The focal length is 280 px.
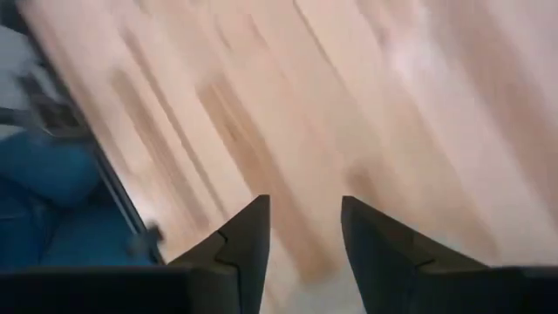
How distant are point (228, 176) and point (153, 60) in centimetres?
15.2

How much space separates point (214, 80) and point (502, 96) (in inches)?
10.18

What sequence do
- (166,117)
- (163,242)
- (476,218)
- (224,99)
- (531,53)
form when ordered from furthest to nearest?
1. (163,242)
2. (166,117)
3. (224,99)
4. (476,218)
5. (531,53)

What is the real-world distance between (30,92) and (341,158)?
36.1 cm

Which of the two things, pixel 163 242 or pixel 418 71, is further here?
pixel 163 242

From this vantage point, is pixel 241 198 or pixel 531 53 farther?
pixel 241 198

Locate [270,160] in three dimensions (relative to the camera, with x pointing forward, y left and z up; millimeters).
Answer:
(295, 10, -1)

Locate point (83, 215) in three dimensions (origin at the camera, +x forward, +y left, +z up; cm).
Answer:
(63.0, 43.7, -12.4)

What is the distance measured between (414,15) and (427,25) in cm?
1.4

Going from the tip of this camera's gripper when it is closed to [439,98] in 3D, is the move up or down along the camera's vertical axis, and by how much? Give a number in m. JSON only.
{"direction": "up", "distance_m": 0.070}

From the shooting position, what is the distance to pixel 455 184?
0.251 metres

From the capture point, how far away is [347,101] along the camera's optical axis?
265 mm

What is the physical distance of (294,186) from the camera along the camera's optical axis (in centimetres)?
29.3

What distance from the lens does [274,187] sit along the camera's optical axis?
299mm

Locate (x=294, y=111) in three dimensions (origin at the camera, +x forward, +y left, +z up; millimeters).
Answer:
(280, -13, 46)

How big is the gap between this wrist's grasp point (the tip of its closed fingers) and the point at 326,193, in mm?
179

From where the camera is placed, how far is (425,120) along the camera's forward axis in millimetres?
249

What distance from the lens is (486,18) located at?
0.739 feet

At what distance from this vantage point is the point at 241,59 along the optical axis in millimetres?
286

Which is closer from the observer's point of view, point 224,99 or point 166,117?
point 224,99

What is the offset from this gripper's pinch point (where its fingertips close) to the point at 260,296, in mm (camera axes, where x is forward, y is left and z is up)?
(-23, 17, -23)

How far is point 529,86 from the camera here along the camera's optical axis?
0.225 metres

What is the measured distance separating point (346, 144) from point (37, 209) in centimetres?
68.2

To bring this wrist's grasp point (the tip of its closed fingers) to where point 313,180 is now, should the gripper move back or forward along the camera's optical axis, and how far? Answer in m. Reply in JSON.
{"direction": "forward", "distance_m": 0.177}

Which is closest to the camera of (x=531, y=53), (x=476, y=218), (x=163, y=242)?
(x=531, y=53)

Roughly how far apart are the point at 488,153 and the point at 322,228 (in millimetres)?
162

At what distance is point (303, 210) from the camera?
294 millimetres
